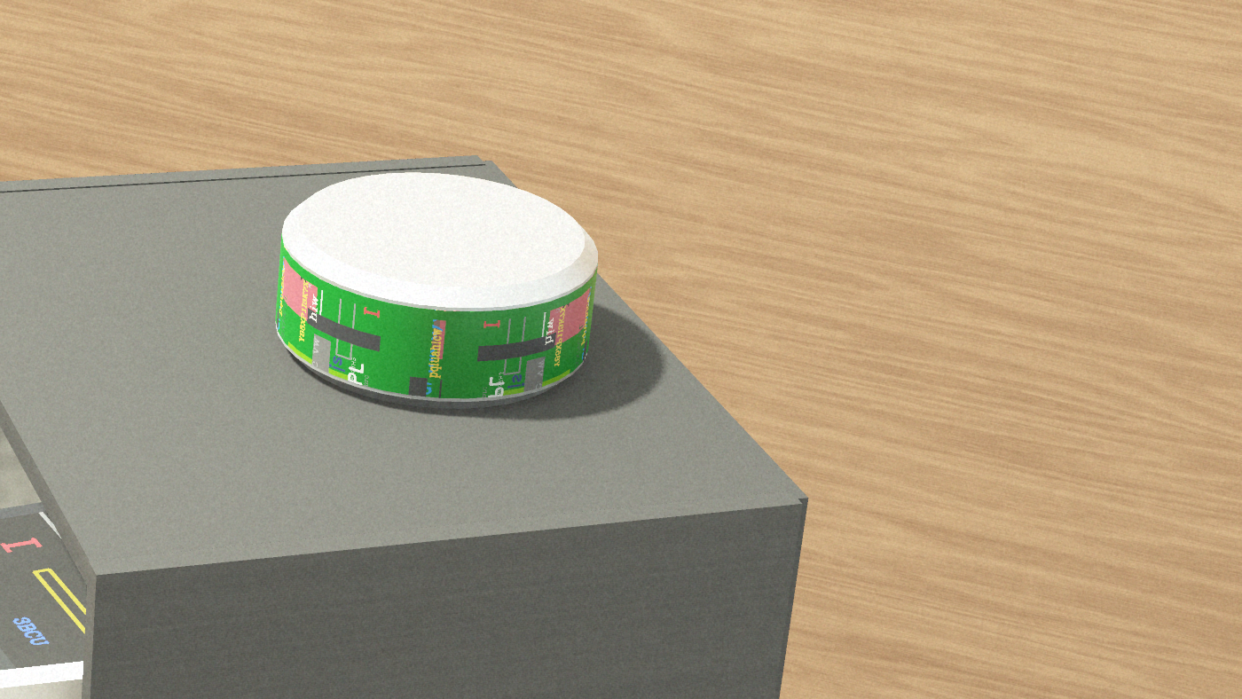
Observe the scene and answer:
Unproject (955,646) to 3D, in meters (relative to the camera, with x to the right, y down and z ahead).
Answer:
(0.288, 0.255, 3.018)

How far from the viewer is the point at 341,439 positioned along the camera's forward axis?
2.946 ft

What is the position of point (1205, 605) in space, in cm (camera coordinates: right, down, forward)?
(48.8, 21.4, 293.5)

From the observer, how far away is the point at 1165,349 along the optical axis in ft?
9.38

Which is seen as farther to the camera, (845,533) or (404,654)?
(845,533)

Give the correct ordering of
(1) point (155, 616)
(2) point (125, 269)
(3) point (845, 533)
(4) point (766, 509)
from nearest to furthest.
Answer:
(1) point (155, 616), (4) point (766, 509), (2) point (125, 269), (3) point (845, 533)

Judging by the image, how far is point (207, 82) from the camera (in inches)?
119.17

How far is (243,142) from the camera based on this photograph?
9.968ft

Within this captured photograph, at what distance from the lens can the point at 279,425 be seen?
2.958 feet

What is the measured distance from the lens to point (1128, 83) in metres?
2.78

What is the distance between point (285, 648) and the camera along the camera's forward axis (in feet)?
2.79

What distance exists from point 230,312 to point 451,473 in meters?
0.11

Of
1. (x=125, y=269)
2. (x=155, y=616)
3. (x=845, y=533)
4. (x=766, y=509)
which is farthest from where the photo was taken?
(x=845, y=533)

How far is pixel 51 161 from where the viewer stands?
3.10 metres

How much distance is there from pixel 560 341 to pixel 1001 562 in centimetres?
208.5

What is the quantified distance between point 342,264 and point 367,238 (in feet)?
0.06

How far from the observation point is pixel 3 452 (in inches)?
40.95

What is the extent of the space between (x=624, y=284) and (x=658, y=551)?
210.4cm

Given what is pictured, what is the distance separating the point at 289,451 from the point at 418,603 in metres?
0.06

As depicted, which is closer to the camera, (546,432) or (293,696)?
(293,696)

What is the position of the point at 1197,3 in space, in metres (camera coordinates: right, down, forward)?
(0.450, -0.271, 2.743)

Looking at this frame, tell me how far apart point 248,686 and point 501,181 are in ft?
0.86
